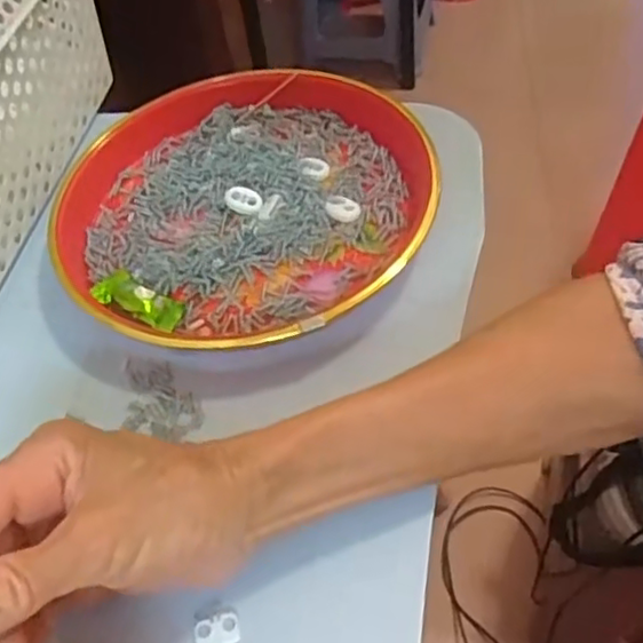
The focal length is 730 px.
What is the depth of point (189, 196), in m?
0.407
